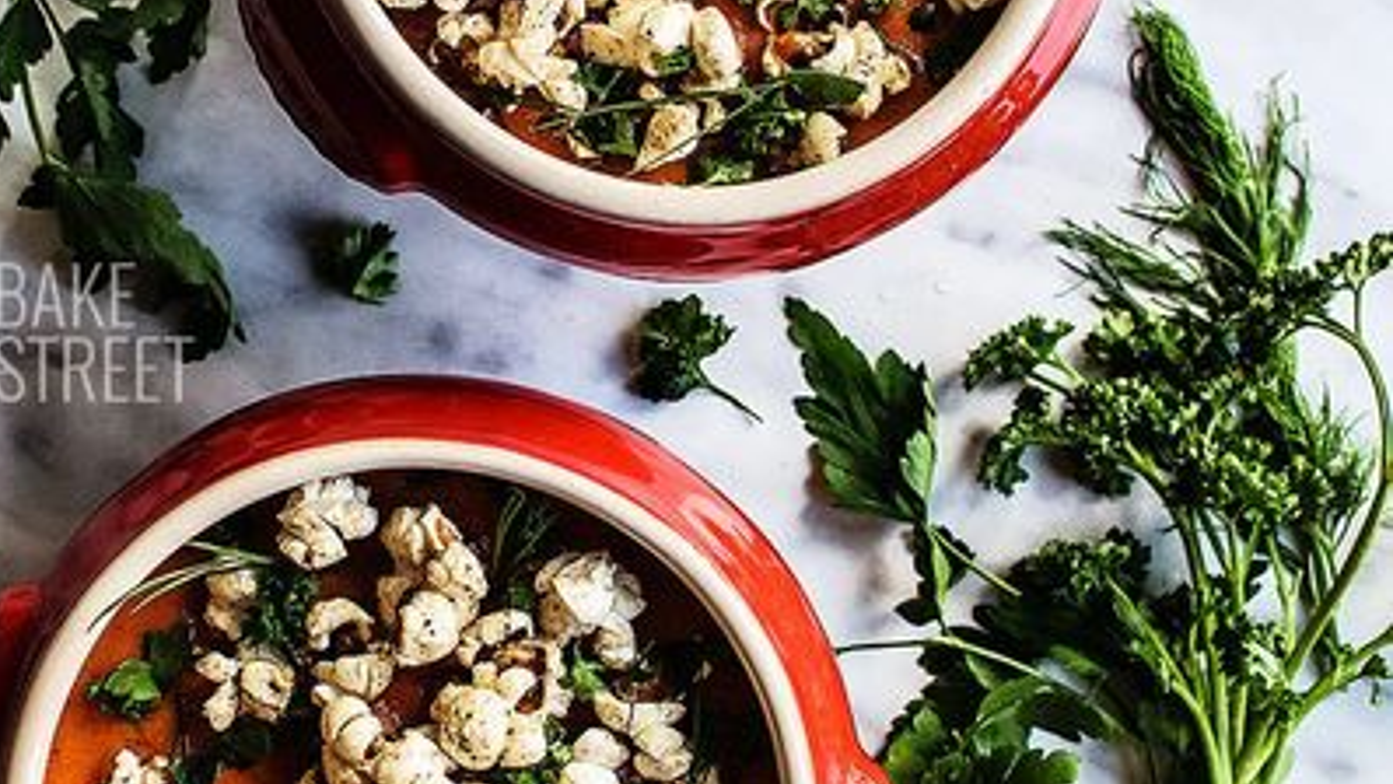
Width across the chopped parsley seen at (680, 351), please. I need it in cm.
approximately 1.9 centimeters
